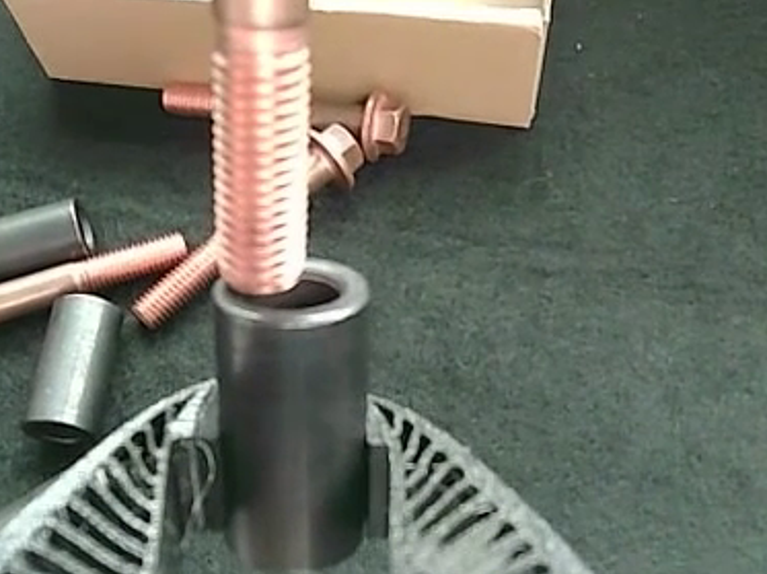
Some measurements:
Estimate the distance between the camera and the upright sleeve. Give it in centimetres.
Answer: 11 cm
Any idea how wide the upright sleeve is in centimetres?
Answer: 2 cm
what length is the upright sleeve
Give it in centimetres.
Answer: 4 cm
